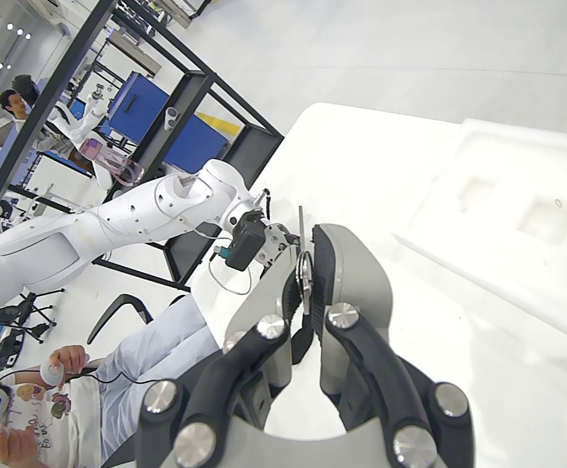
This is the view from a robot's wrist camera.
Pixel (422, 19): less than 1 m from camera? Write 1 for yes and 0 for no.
0
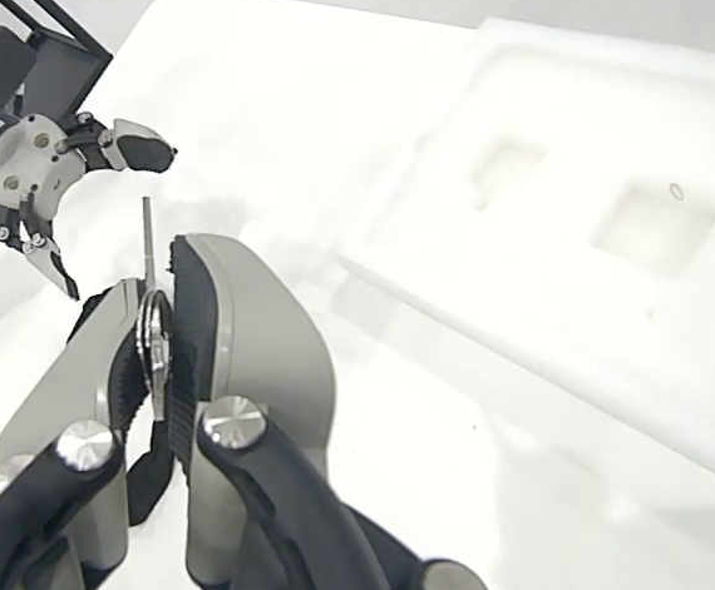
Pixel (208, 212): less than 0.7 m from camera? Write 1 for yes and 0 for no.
1
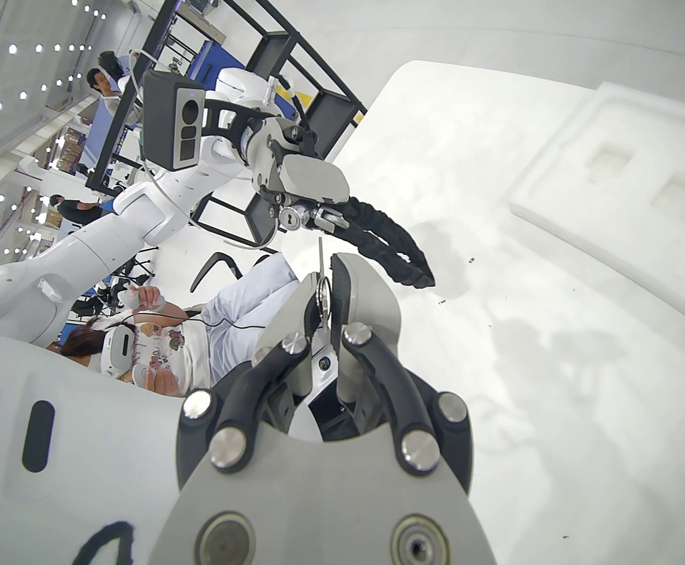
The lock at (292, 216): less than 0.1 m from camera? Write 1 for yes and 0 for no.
0
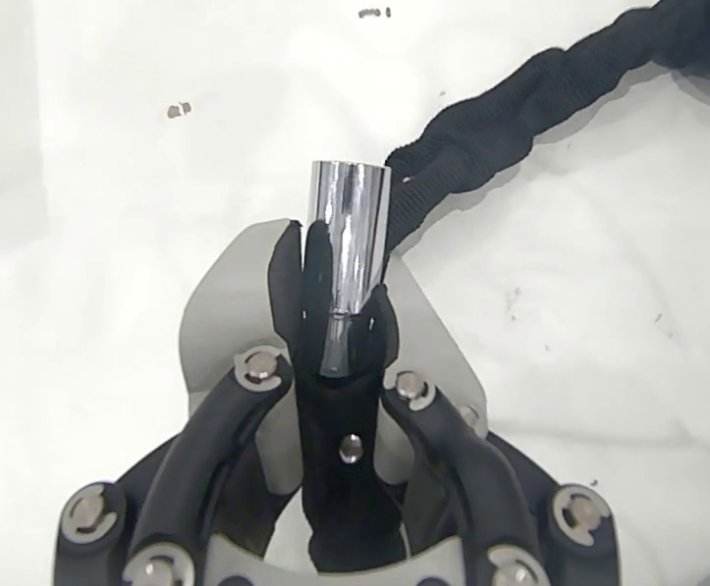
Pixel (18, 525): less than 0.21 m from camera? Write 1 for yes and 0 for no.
1
